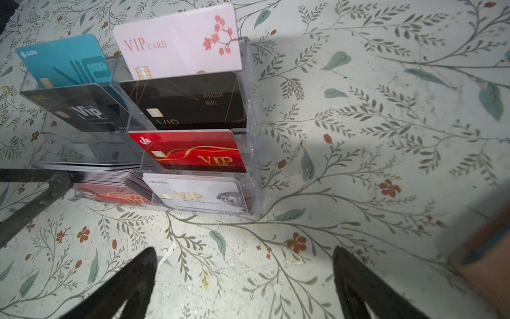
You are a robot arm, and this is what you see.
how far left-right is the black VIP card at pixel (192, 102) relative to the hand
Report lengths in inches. 1.5 in to the left
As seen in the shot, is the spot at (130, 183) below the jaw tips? no
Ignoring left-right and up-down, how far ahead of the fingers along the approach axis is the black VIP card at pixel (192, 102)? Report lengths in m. 0.071 m
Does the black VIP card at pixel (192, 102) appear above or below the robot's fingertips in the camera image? above
